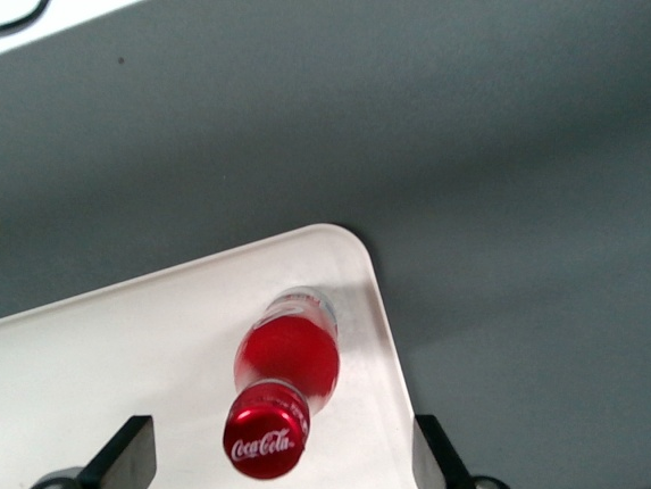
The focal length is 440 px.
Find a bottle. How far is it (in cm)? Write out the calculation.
Pixel: (286, 357)
Endpoints: (235, 359), (326, 404)
Apparent size = sqrt((326 - 235)^2 + (404 - 359)^2) = 102 px
Real size ≈ 4.8 cm
Depth = focal length * real size / apparent size = 440 * 4.8 / 102 = 20.7 cm
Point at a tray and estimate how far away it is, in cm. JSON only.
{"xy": [40, 383], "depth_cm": 32.5}
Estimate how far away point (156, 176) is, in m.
0.313
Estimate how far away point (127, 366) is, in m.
0.323
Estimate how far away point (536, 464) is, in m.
0.327
